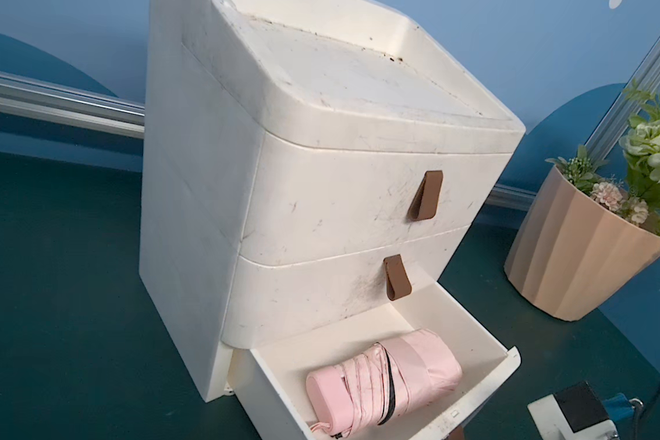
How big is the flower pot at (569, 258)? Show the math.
True size: about 16.2 cm
Edges: (541, 310), (607, 210)
Size in the image = sqrt((607 - 541)^2 + (310 - 210)^2) = 120 px
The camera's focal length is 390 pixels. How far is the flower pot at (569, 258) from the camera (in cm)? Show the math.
Depth = focal length * true size / size in the image = 390 * 16.2 / 120 = 52.6 cm
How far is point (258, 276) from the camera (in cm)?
23.8
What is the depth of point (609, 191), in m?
0.52
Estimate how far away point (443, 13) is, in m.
0.54
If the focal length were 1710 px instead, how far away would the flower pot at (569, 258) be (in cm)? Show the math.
Depth = focal length * true size / size in the image = 1710 * 16.2 / 120 = 230.8 cm
